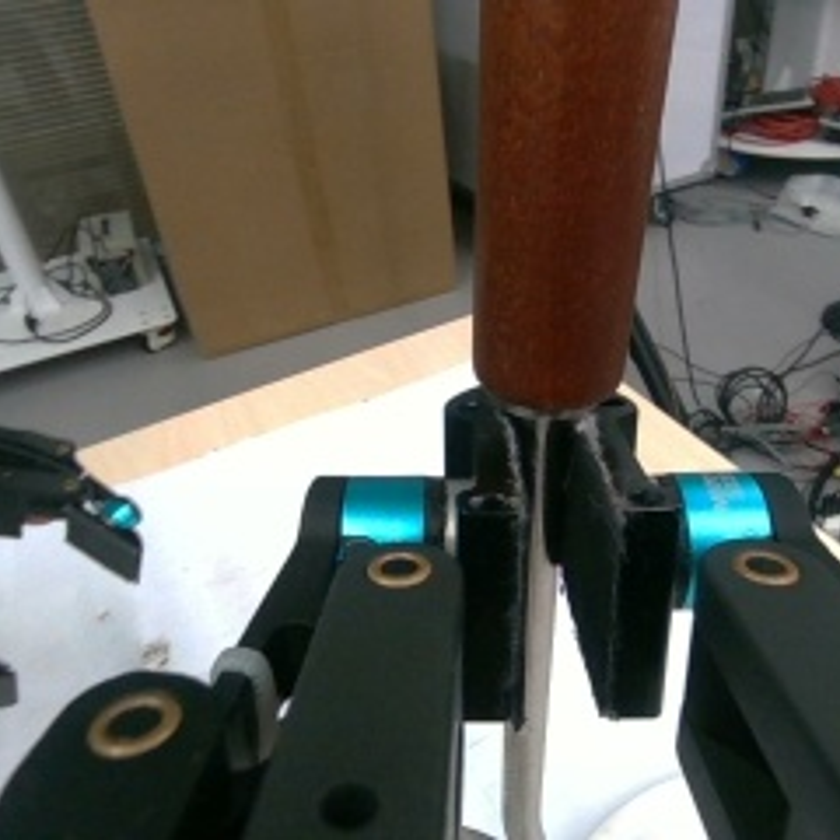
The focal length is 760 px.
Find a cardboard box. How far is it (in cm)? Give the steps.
Position in the image: (278, 92)
Opposite edges: (144, 181), (434, 102)
Apparent span = √((434 - 144)² + (181 - 102)²) = 301 px
Actual span ≈ 71.5 cm
Depth = focal length × actual span / apparent span = 760 × 71.5 / 301 = 180.5 cm
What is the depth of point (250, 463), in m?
0.587
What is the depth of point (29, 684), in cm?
44.1
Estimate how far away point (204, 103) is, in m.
1.661
